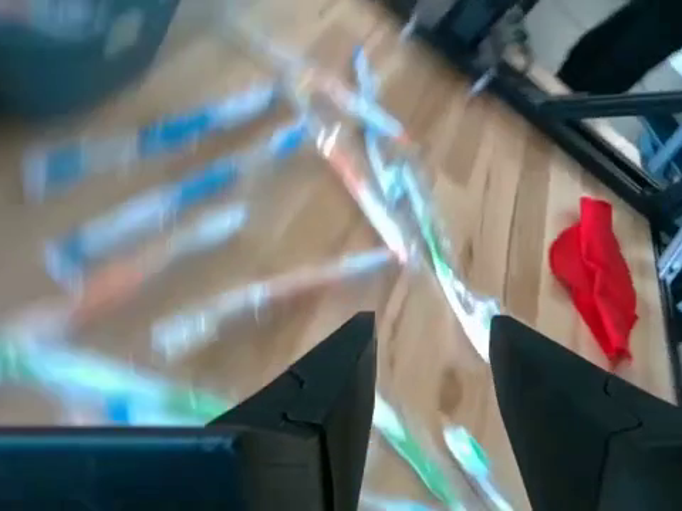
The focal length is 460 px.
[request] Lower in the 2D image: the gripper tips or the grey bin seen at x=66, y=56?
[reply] The gripper tips.
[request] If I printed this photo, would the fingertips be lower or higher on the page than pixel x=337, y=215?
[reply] Lower.
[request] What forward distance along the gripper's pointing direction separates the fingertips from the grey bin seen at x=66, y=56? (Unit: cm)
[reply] Roughly 14.1 cm.
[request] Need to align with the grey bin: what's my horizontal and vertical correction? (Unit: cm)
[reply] Left 16.6 cm, up 7.3 cm.
